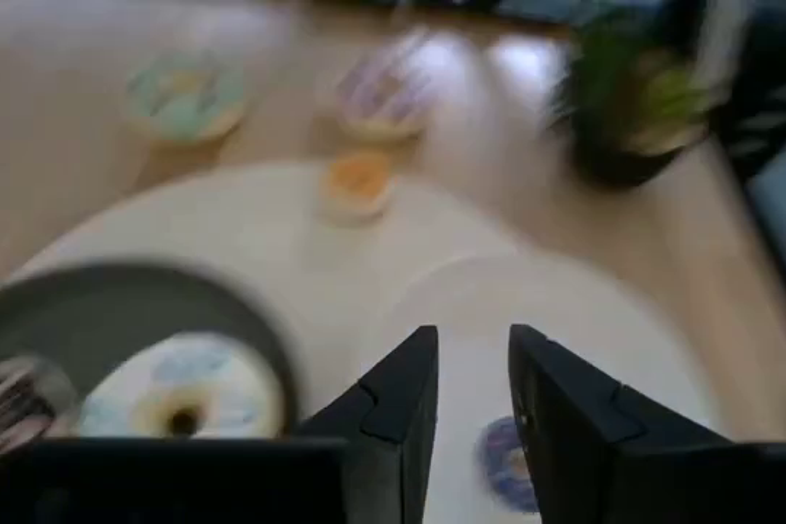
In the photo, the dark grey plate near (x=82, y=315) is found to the left of the gripper.
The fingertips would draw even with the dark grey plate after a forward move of 13cm.
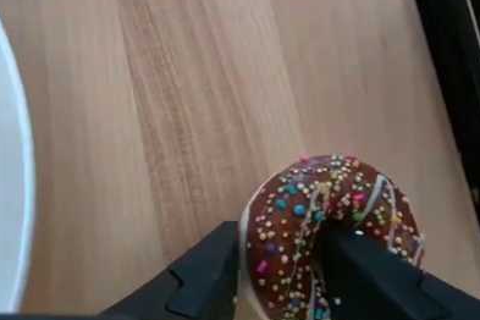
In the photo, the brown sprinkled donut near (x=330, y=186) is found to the right of the gripper.
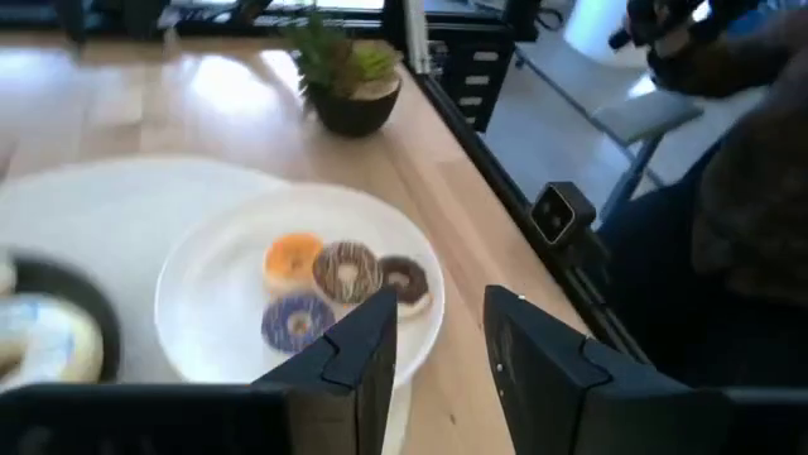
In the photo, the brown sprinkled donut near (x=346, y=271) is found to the left of the gripper.
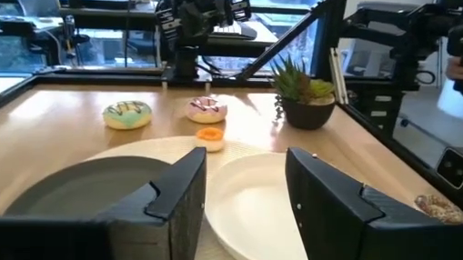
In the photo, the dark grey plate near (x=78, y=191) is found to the left of the gripper.
